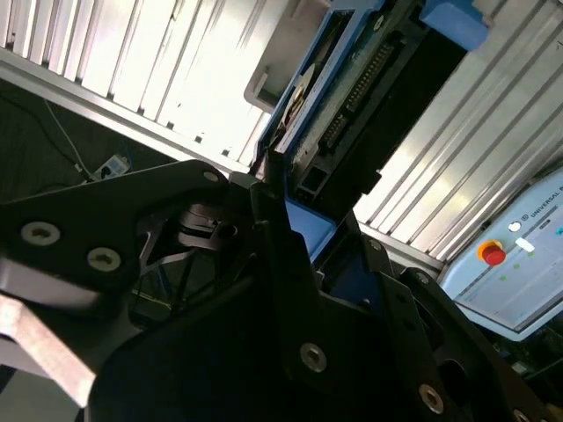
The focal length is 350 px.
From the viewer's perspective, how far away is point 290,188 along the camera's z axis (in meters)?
0.125

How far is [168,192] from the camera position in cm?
9.2

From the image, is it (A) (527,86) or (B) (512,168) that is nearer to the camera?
(A) (527,86)

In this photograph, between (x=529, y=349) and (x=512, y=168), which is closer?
(x=512, y=168)

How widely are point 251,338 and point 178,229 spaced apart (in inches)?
1.82

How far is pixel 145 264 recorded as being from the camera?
0.095 meters

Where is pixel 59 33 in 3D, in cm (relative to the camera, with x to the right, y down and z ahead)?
(-25.5, -20.3, 39.9)

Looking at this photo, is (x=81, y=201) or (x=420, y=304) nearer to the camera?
(x=81, y=201)

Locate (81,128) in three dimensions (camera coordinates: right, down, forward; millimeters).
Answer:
(-733, -298, 1278)

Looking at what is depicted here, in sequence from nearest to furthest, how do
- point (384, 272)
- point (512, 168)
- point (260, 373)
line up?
point (260, 373)
point (384, 272)
point (512, 168)

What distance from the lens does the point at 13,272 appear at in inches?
2.33

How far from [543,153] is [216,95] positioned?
0.451 m

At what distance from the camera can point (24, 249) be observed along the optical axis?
0.060 m

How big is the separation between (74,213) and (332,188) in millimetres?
77

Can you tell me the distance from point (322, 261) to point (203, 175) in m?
0.060

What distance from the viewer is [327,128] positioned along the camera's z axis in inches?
4.63

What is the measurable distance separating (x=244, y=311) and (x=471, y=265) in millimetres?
552

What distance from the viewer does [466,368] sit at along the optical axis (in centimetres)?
9.3

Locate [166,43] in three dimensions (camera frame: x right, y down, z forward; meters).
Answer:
(-0.133, -0.195, 0.407)

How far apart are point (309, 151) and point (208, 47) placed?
13.63 inches

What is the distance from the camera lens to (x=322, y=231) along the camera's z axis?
4.86 inches

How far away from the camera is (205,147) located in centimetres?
47.1

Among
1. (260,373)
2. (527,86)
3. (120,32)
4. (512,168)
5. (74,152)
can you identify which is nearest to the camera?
(260,373)
